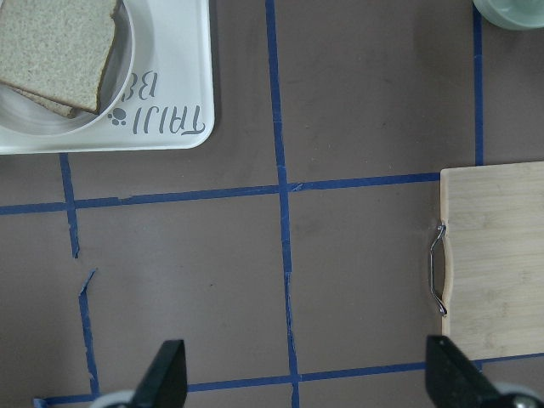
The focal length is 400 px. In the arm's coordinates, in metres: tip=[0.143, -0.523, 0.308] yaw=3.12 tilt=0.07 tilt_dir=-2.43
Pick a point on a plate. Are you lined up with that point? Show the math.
Plate: at (23, 116)
Spot straight below the gripper: (270, 237)
Offset right in the image ≈ -0.270 m
Offset up in the image ≈ 0.142 m
Image right, in the arm's axes = (cos(yaw), sin(yaw)) = (cos(3.12), sin(3.12)) = (-1.000, 0.022)
Image up, in the arm's axes = (-sin(yaw), cos(yaw)) = (-0.022, -1.000)
Move = offset right · image right + offset up · image up = -0.270 · (-1.000, 0.022) + 0.142 · (-0.022, -1.000) = (0.267, -0.148) m
Goal = tip + move = (0.143, -0.523) + (0.267, -0.148) = (0.410, -0.671) m
Distance to move = √(0.267² + (-0.148)²) = 0.305 m
Lined up (within 0.02 m)? 0.305 ≥ 0.02, so no
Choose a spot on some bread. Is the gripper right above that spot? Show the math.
Bread: at (55, 42)
Spot straight below the gripper: (270, 237)
Offset right in the image ≈ -0.210 m
Offset up in the image ≈ 0.207 m
Image right, in the arm's axes = (cos(yaw), sin(yaw)) = (cos(3.12), sin(3.12)) = (-1.000, 0.022)
Image up, in the arm's axes = (-sin(yaw), cos(yaw)) = (-0.022, -1.000)
Move = offset right · image right + offset up · image up = -0.210 · (-1.000, 0.022) + 0.207 · (-0.022, -1.000) = (0.205, -0.212) m
Goal = tip + move = (0.143, -0.523) + (0.205, -0.212) = (0.348, -0.735) m
Distance to move = √(0.205² + (-0.212)²) = 0.295 m
Lined up (within 0.02 m)? 0.295 ≥ 0.02, so no
